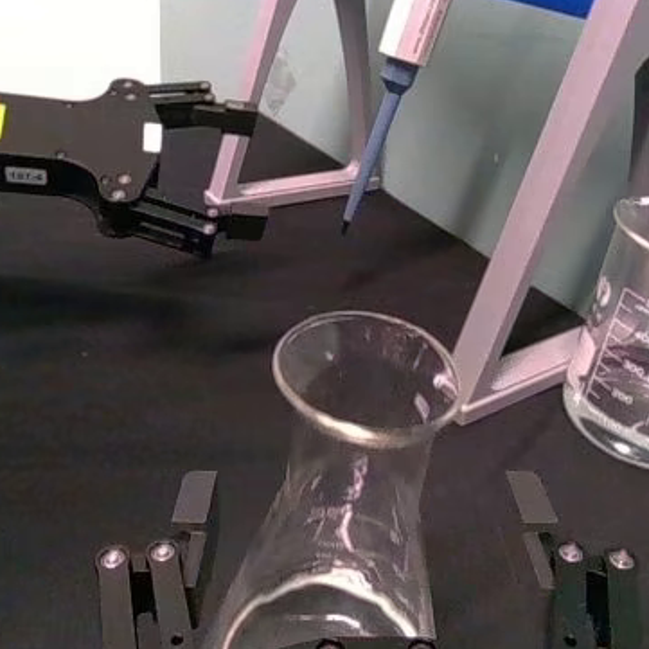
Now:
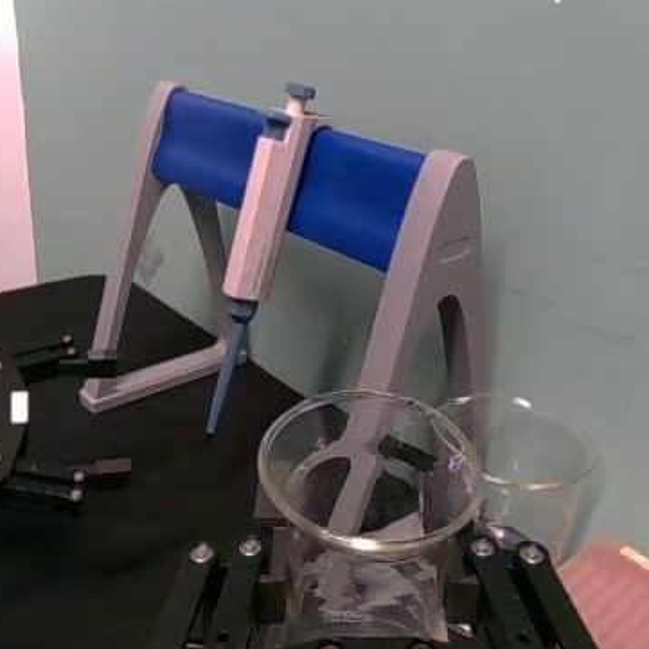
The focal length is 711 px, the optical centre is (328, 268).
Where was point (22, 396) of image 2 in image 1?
[155, 127]
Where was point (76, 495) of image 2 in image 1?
[209, 229]
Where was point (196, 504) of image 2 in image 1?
[323, 303]
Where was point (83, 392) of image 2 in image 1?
[208, 193]
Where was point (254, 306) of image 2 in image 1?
[412, 73]
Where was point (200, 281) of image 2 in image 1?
[335, 100]
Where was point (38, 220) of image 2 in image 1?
[167, 55]
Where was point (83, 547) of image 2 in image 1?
[204, 324]
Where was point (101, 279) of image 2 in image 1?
hidden
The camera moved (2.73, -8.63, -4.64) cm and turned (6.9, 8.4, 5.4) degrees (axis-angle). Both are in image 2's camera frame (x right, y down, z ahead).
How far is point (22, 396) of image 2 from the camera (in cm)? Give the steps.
In image 1: (155, 127)
Lens distortion: small
Corrected for the turn = (155, 127) rotated by (-6.9, -8.4, -5.4) degrees = (34, 232)
Shift in y = 232 − 396 = -164 px
Pixels from centre = 232 − 268 = -36 px
Depth = (focal length × move down − pixels from centre × move ahead) / shift = (711 × (-8.63) − (-36) × (-4.64)) / (-164) = (-6135.93 − 167.04) / (-164) = -6302.97 / (-164) = 38.4 cm
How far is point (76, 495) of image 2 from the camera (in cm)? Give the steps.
In image 1: (209, 229)
Lens distortion: small
Corrected for the turn = (209, 229) rotated by (-6.9, -8.4, -5.4) degrees = (99, 332)
Shift in y = 332 − 495 = -163 px
Pixels from centre = 332 − 268 = 64 px
Depth = (focal length × move down − pixels from centre × move ahead) / shift = (711 × (-8.63) − 64 × (-4.64)) / (-163) = (-6135.93 − (-296.96)) / (-163) = -5838.97 / (-163) = 35.8 cm
